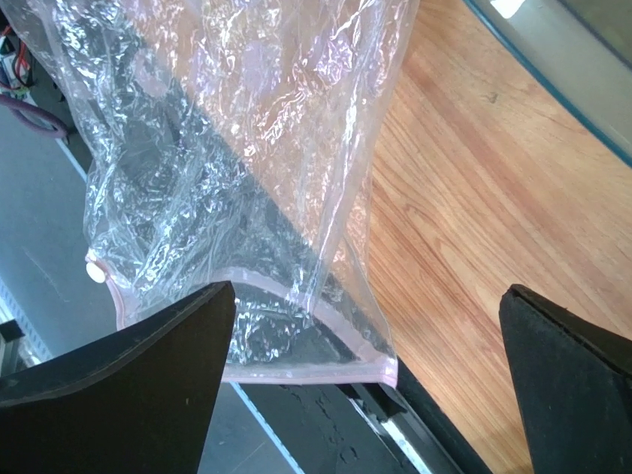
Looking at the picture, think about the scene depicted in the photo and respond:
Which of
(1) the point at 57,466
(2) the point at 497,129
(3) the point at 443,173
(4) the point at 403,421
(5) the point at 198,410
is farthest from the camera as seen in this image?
(4) the point at 403,421

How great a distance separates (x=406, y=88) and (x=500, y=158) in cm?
5.7

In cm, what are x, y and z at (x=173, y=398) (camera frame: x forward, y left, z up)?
(11.0, 3.1, -3.5)

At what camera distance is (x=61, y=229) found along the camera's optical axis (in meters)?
0.535

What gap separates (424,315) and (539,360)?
0.157m

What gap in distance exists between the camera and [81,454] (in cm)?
7.6

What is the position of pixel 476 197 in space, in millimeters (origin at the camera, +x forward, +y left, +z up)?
(223, -76, 19)

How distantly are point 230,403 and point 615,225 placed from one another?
13.48 inches

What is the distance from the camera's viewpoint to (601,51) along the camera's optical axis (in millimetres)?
110

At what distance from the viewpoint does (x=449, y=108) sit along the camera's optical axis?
0.715ft

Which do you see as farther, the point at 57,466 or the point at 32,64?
the point at 32,64

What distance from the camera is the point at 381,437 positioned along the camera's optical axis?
319 mm

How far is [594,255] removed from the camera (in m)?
0.196

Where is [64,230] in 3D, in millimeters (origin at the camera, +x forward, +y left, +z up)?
(532, 260, 7)

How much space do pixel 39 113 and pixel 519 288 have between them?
0.461 m

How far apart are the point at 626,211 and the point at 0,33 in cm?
49.9

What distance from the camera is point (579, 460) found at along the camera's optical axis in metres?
0.088

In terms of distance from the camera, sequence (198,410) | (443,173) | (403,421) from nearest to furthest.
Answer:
1. (198,410)
2. (443,173)
3. (403,421)

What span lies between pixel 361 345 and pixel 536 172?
0.465 ft

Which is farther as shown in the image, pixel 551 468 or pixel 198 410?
pixel 198 410

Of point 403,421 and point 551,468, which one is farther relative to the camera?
point 403,421

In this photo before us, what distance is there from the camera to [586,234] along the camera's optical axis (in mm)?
195

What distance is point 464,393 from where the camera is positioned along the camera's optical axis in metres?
0.264
